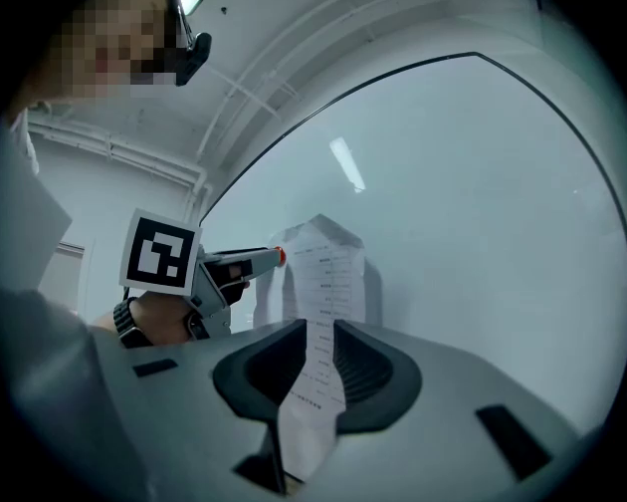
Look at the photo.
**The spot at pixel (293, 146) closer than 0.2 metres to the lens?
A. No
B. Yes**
A

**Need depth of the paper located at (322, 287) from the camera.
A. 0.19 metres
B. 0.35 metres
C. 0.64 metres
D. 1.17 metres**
A

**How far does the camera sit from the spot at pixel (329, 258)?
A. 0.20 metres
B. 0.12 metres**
A

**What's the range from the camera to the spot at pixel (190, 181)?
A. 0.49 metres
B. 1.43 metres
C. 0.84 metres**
B

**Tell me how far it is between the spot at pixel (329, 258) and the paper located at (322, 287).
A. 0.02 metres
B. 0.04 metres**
B

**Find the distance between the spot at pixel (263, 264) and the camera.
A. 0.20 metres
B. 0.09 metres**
A

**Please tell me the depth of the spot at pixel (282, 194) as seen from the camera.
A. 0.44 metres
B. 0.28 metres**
B

